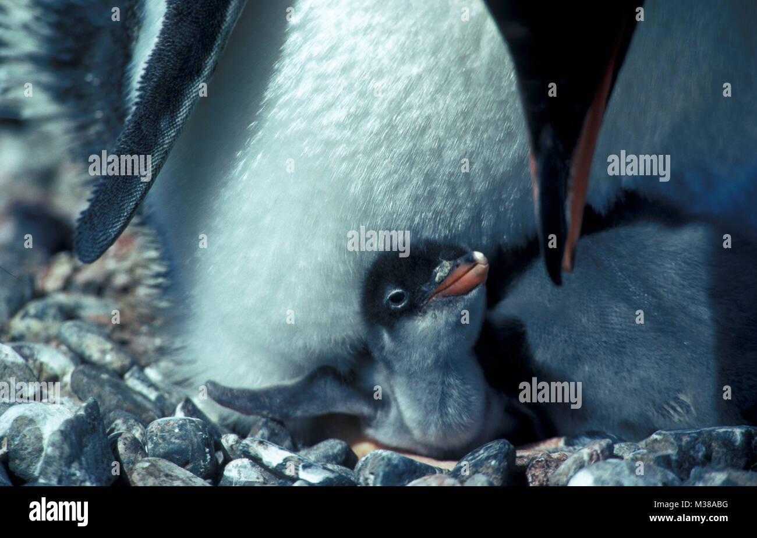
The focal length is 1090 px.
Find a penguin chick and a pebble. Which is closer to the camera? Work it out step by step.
Penguin chick: at (406, 360), depth ≈ 51.4 cm
Pebble: at (622, 474), depth ≈ 40.0 cm
Depths: 40.0 < 51.4
Answer: pebble
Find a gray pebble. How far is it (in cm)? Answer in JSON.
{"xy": [289, 463], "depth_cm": 43.8}
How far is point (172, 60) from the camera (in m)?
0.464
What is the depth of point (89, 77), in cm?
53.4
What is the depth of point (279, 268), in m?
0.502
